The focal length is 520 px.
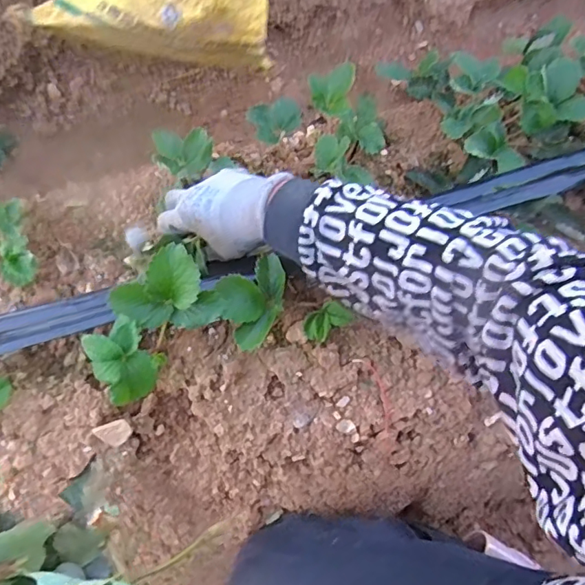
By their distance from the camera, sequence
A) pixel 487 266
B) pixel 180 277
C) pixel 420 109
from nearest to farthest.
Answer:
pixel 487 266 → pixel 180 277 → pixel 420 109

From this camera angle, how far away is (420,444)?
0.56 m

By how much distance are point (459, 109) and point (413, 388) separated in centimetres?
31.7

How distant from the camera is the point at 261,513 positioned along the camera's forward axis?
22.23 inches

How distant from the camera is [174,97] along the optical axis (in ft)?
3.29

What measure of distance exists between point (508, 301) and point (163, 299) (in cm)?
29.0

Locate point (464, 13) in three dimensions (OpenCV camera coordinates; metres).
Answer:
(0.348, -0.565, 1.036)

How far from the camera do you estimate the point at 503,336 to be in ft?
1.08

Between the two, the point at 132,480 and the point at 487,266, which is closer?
the point at 487,266

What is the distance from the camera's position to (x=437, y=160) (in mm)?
618

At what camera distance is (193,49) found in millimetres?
748

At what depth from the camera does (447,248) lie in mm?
359

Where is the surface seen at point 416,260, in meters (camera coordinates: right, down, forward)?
(0.089, -0.023, 0.372)

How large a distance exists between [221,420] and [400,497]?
25.5 cm

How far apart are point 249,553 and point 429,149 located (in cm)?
49.1

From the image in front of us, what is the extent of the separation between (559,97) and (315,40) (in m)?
0.59

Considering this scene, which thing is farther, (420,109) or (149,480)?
(420,109)

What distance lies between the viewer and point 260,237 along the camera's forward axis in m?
0.46

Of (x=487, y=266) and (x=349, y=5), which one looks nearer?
(x=487, y=266)

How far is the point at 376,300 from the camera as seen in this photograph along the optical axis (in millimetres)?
420

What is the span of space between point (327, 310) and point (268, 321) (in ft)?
0.20

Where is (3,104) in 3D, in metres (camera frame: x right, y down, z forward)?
(-0.521, -0.338, 0.942)

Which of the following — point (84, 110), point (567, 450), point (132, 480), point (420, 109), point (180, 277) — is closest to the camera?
point (567, 450)
